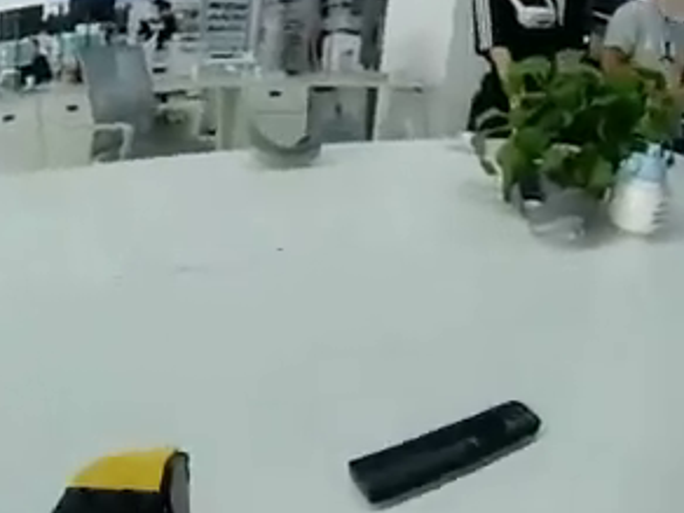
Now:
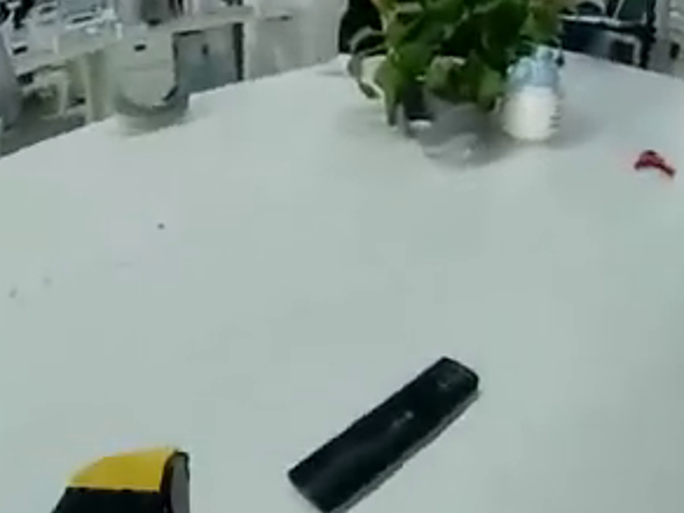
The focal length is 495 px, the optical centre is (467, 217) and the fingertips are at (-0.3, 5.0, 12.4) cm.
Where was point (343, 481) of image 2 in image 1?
[395, 483]
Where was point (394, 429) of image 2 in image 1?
[456, 449]
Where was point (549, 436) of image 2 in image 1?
[594, 483]
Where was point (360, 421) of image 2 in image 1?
[425, 436]
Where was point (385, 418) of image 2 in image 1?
[448, 437]
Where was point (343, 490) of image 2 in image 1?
[394, 489]
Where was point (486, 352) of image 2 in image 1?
[552, 403]
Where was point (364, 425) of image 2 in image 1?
[428, 439]
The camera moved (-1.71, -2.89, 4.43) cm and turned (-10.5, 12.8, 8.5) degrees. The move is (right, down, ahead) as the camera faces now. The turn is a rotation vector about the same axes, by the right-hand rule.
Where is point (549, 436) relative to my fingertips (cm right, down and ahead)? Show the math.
In image 1: (594, 483)
Lens distortion: too large to triangulate
Depth by eye ≈ 31.5 cm
Right of the camera ≈ 5.6 cm
Down from the camera ≈ 15.1 cm
From the fingertips = (right, down, depth) - fingertips = (5.6, 15.1, 31.5) - (-0.3, 5.0, 12.4) = (5.9, 10.1, 19.1) cm
Between the fingers? no
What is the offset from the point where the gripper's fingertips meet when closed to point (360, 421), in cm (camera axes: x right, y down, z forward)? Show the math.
In image 1: (425, 436)
Lens distortion: large, but it mostly cancels out here
Corrected for the turn = (425, 436) rotated by (10.5, -12.8, -8.5) degrees = (342, 352)
Parallax in y = 352 - 421 = -69 px
Pixels from centre = 352 - 217 = 135 px
Depth = (focal length × move down - pixels from centre × move ahead) / parallax = (495 × (-2.89) - 135 × 4.43) / (-69) = (-1430.55 - 598.05) / (-69) = -2028.6 / (-69) = 29.4 cm
Right of the camera ≈ -6.9 cm
Down from the camera ≈ 13.1 cm
From the fingertips = (right, down, depth) - fingertips = (-6.9, 13.1, 29.4) - (-0.3, 5.0, 12.4) = (-6.6, 8.1, 17.0) cm
Between the fingers? no
